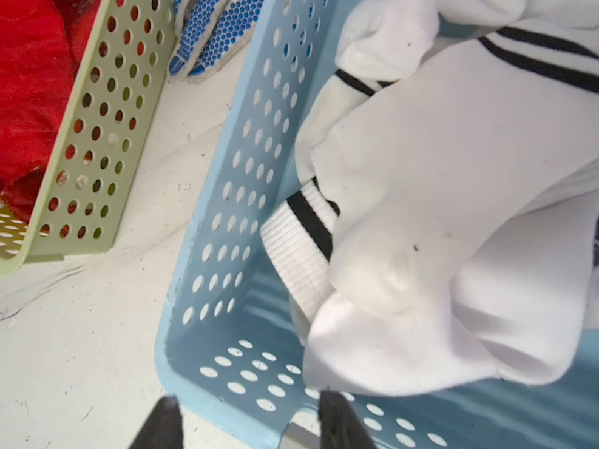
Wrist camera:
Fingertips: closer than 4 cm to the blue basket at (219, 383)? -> No.
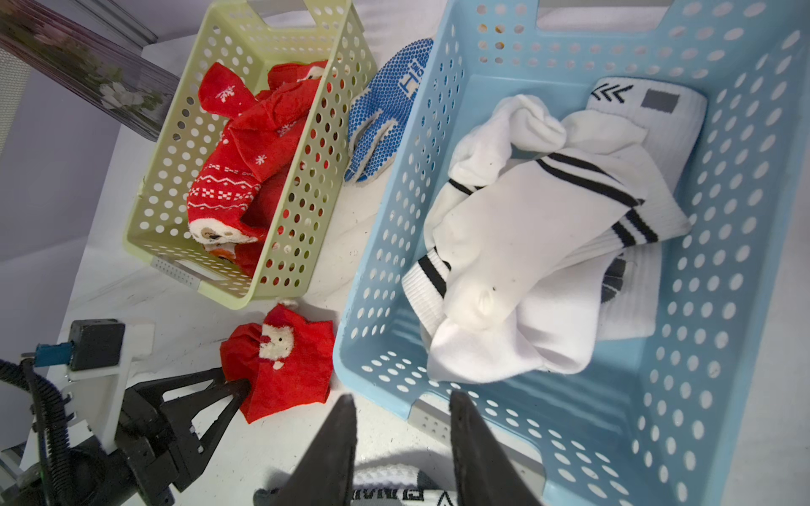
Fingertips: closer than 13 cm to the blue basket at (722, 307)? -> No.
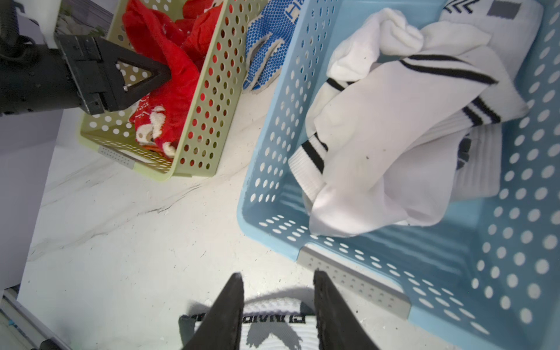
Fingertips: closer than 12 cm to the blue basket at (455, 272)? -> No.
